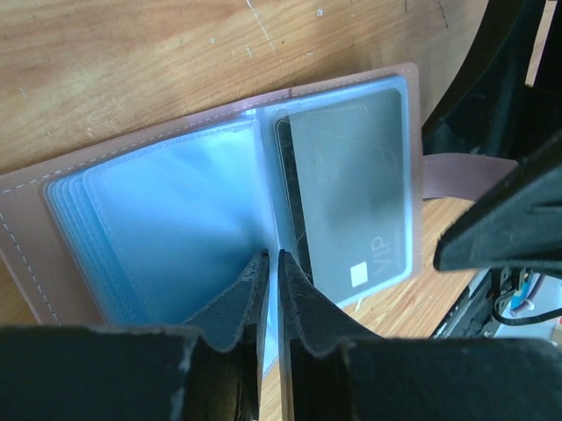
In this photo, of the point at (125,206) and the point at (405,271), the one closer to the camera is the point at (125,206).
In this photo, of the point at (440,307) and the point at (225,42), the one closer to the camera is the point at (225,42).
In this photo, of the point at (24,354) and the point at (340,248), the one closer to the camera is the point at (24,354).
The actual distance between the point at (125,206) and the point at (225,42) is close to 6cm.
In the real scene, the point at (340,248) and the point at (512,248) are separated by 6cm, point to point.
